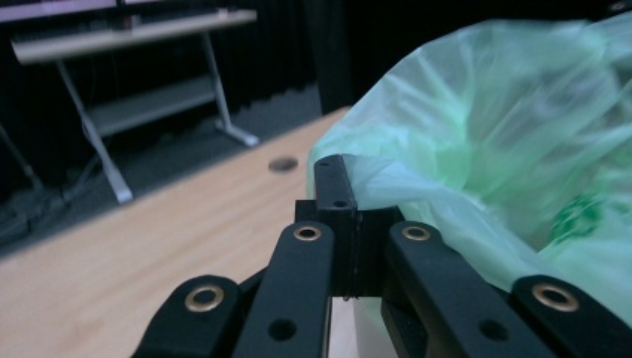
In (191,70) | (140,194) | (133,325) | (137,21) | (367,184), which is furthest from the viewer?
(191,70)

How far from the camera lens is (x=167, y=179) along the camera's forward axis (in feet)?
5.839

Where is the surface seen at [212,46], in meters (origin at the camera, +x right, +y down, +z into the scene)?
(-0.661, -0.851, 2.083)

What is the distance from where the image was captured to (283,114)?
7.702ft

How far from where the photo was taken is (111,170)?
1792 mm

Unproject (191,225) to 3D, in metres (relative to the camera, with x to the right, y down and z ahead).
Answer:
(-0.159, 0.062, 0.417)

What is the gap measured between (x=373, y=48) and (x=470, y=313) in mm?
1458

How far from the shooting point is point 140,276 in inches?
13.83

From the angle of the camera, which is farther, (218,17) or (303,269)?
(218,17)

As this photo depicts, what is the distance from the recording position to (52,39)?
1326 millimetres

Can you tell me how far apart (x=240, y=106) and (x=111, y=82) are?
2.782 ft

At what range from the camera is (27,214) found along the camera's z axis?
160.7 cm

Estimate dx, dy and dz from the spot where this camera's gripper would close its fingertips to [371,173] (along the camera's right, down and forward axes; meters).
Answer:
(0.010, -0.008, 0.002)

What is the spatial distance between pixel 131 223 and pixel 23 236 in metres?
1.513

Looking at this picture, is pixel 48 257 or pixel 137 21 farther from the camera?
pixel 137 21

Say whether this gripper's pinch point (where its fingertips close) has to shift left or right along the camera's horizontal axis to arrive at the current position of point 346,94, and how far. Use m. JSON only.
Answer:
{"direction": "right", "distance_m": 0.147}

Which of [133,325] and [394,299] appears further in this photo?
[133,325]

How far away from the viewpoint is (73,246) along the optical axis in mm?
400

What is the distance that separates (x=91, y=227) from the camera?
1.407ft

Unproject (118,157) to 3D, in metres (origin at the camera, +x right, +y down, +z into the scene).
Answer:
(-1.221, -0.130, 1.998)

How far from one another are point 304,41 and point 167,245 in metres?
2.376

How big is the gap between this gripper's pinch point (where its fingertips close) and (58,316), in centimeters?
35.7

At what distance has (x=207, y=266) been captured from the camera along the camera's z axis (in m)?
0.356

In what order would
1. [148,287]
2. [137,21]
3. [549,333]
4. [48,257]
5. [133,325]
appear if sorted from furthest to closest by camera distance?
[137,21] > [48,257] > [148,287] > [133,325] > [549,333]

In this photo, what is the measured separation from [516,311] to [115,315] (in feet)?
1.181

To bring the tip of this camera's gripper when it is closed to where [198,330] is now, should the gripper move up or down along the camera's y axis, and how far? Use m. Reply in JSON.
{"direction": "down", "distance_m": 0.017}

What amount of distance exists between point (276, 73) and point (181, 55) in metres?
0.746
